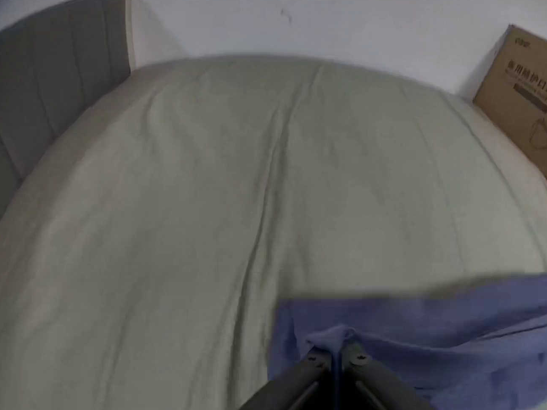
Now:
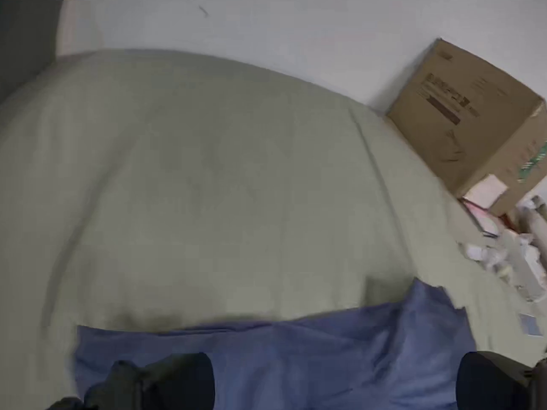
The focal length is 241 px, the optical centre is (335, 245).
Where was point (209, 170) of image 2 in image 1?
[376, 168]
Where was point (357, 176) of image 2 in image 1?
[483, 170]
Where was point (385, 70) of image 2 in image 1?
[468, 59]
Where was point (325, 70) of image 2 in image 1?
[413, 63]
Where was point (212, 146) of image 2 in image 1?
[366, 144]
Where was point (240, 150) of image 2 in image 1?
[391, 147]
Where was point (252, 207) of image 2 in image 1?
[426, 202]
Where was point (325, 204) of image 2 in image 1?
[473, 197]
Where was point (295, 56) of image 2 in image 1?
[384, 50]
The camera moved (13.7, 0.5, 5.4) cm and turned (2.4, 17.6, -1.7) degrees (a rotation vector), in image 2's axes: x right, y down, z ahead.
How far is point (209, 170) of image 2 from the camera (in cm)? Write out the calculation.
Same point in image 1: (376, 168)
Lens distortion: too large to triangulate
Depth ≈ 30.4 cm
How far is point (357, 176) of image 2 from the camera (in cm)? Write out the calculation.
Same point in image 1: (483, 170)
Lens distortion: too large to triangulate
Depth ≈ 49.3 cm
